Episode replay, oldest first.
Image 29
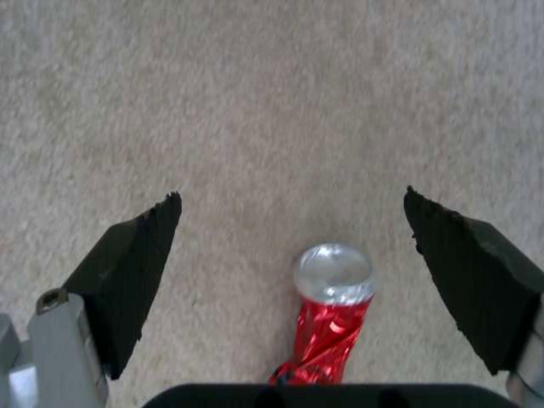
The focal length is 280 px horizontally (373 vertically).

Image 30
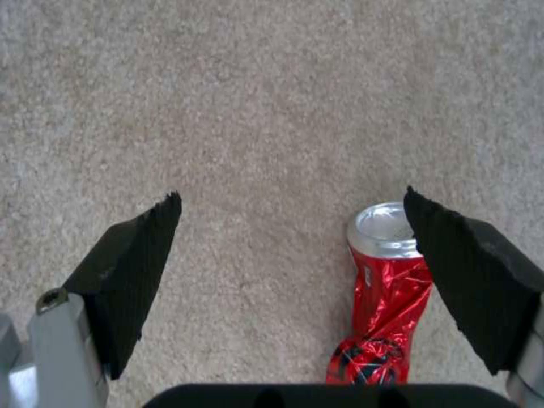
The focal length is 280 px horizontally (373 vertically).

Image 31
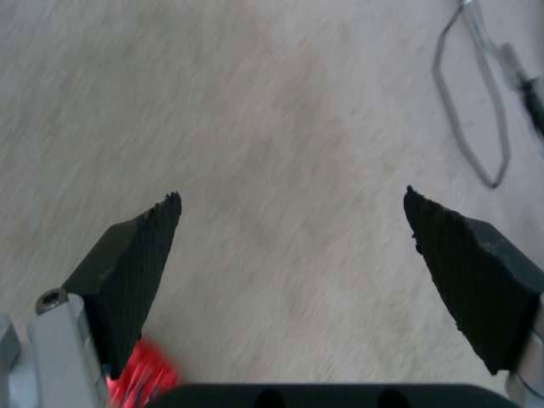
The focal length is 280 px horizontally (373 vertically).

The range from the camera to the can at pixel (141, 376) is 22.4 cm.
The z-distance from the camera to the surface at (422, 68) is 62.9 cm.
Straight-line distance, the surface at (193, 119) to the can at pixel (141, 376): 21.0 cm.
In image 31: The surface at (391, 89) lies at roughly 55.1 cm from the camera.
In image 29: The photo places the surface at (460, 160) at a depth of 24.7 cm.
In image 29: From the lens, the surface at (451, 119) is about 24.0 cm away.
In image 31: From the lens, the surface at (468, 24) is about 81.9 cm away.
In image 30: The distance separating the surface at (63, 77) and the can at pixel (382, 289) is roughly 19.7 cm.
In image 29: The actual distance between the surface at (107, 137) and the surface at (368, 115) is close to 18.5 cm.
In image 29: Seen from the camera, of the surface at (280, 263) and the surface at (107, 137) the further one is the surface at (280, 263).
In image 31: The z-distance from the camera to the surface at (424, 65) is 63.7 cm.
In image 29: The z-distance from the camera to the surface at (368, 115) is 21.8 cm.
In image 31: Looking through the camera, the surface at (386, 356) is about 40.5 cm away.
